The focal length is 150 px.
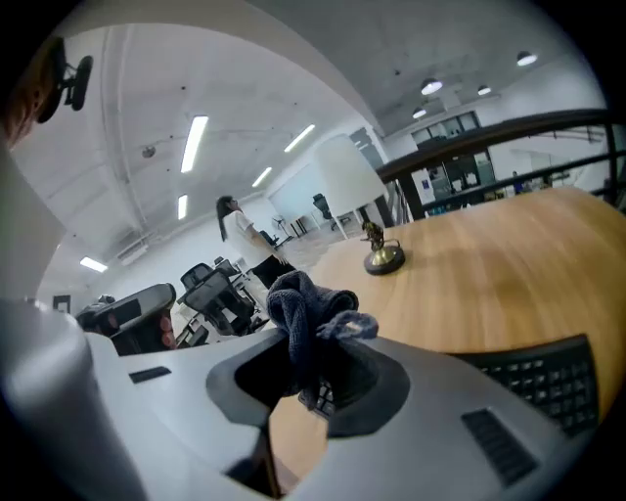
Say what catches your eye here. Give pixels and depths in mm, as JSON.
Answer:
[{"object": "cloth", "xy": [307, 314], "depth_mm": 82}]

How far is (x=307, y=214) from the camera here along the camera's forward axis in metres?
5.42

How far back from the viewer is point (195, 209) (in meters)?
3.93

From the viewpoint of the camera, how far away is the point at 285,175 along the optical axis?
16.745 ft

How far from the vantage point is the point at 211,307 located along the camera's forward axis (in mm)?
1284

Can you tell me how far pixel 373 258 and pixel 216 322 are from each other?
161.0 cm

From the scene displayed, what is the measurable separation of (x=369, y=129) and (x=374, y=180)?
479.1 centimetres

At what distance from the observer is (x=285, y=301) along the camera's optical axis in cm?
8.4

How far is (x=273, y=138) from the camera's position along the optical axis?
387.0cm

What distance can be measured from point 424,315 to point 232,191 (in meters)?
6.06

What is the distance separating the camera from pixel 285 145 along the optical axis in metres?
4.47

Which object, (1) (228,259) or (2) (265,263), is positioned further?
(1) (228,259)

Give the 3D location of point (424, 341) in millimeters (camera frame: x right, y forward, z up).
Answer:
(187, 190, -146)

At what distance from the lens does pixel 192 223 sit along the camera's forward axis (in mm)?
3814

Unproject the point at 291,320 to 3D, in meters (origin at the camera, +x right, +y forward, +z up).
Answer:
(-0.011, 0.079, -0.038)

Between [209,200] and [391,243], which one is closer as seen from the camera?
[391,243]

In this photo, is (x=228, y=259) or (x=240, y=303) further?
(x=228, y=259)

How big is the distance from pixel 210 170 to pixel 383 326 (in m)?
5.14
